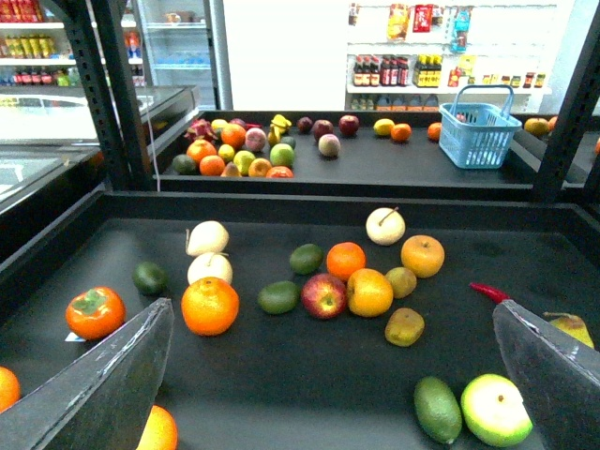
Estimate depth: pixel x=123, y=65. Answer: 88.4 centimeters
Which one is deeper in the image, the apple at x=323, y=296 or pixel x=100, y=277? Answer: pixel x=100, y=277
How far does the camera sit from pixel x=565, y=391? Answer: 7.7 centimeters
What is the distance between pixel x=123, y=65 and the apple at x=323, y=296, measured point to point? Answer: 72.6 centimeters
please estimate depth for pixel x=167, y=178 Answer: 110.6 centimeters
